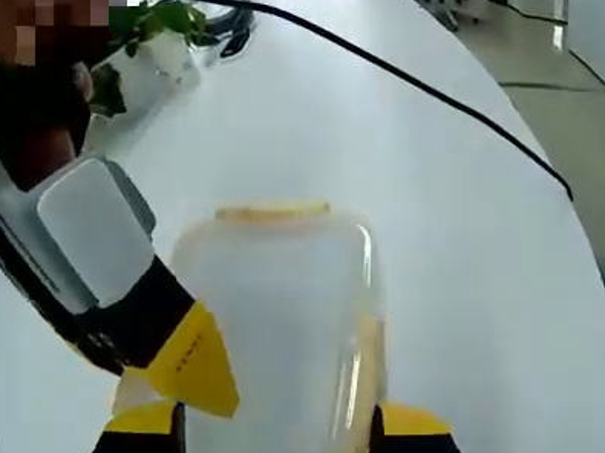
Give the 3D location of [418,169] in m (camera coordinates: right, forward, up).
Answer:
(0.098, 0.259, 0.050)

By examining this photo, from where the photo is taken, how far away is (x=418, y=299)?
193mm

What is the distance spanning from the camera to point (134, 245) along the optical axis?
6.5 centimetres

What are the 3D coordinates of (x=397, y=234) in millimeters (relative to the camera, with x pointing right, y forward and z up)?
(68, 226, -5)

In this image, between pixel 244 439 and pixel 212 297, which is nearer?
pixel 244 439

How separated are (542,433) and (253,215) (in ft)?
0.893

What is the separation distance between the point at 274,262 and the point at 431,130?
0.192m

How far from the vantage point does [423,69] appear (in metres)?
0.360

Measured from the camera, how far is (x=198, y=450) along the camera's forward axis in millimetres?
164

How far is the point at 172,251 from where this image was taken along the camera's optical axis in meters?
0.281

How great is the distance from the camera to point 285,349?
196 mm

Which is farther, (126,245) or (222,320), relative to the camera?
(222,320)

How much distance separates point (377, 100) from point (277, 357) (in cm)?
28.6

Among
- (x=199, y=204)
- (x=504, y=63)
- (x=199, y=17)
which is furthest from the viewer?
(x=504, y=63)

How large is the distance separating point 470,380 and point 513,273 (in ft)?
0.256

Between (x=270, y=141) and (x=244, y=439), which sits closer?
(x=244, y=439)

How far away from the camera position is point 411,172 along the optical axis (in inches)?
10.20

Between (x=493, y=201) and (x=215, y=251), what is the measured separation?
22.9 cm

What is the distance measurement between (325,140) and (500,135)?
0.571 ft

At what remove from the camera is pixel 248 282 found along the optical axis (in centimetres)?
23.7

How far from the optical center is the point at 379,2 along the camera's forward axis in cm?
60.3

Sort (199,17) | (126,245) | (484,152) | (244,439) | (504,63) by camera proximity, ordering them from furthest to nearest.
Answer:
(504,63), (199,17), (484,152), (244,439), (126,245)

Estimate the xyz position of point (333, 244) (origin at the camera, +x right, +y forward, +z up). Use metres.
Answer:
(0.022, 0.237, -0.013)
